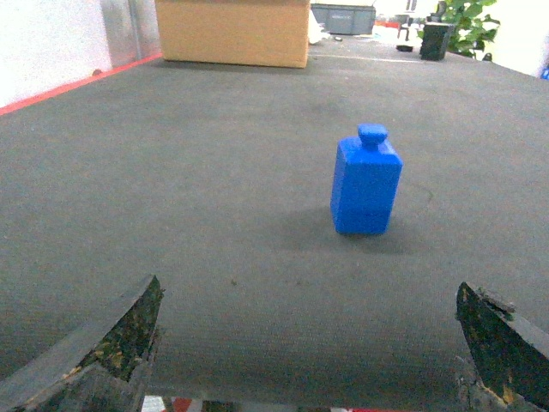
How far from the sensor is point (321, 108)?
68.3 centimetres

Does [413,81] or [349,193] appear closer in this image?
[349,193]

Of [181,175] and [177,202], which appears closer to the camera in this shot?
[177,202]

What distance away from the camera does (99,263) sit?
0.891 ft

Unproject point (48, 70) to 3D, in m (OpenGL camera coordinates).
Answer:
(-0.499, 0.310, -0.735)

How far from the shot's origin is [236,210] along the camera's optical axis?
342mm

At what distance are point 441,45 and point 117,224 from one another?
155.8 cm

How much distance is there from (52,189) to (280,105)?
0.453m

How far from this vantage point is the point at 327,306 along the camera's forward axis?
0.244m

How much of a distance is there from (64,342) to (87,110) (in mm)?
668

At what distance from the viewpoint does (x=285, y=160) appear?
17.89 inches

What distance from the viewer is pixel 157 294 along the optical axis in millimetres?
97

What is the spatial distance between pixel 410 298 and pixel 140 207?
0.261 metres

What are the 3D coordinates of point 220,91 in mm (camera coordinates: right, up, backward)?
(-140, 283, -788)

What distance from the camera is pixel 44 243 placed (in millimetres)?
292

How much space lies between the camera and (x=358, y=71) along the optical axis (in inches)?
43.36

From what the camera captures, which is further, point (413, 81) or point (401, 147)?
point (413, 81)

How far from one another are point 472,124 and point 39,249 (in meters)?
0.688

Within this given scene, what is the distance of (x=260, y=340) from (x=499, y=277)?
0.641 ft

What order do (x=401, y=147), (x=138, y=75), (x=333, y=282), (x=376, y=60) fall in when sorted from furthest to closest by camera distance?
(x=376, y=60), (x=138, y=75), (x=401, y=147), (x=333, y=282)

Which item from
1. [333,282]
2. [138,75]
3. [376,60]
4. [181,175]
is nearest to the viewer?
[333,282]

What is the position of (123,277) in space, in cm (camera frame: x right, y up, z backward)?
(-12.0, -4.7, -26.0)

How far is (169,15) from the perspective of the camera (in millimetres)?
1047
